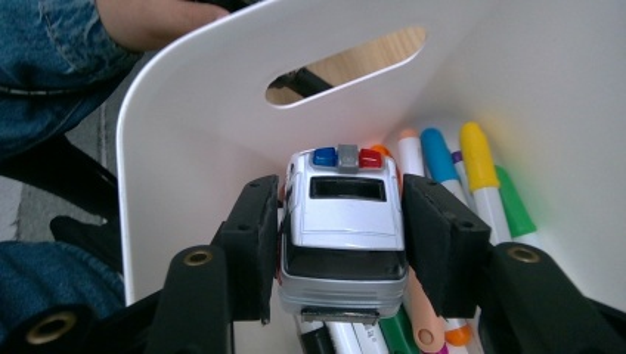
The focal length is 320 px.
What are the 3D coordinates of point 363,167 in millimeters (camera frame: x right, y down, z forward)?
(16, -3, 102)

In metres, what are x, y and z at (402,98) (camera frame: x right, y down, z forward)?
(0.051, -0.045, 0.181)

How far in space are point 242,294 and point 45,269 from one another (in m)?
0.264

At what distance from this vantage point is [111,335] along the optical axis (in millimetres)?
61

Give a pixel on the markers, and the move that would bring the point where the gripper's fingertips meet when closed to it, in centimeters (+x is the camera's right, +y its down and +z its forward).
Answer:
[473,177], offset (8.9, -0.6, 8.2)

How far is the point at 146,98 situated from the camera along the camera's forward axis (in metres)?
0.111

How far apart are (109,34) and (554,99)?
0.288m

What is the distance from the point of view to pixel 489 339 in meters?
0.067

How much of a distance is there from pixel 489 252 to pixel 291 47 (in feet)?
0.334

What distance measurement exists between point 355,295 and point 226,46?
3.79 inches

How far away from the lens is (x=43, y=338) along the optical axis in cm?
5.4

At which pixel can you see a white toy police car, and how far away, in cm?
[343,221], 9.0 cm

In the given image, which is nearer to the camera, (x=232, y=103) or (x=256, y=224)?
(x=256, y=224)

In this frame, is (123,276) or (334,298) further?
(123,276)

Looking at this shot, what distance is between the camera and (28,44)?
0.241 metres

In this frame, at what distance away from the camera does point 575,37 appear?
0.128 metres

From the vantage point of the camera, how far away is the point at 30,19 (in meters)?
0.235

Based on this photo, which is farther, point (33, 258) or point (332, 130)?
point (33, 258)

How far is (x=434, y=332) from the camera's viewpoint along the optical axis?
0.174 metres
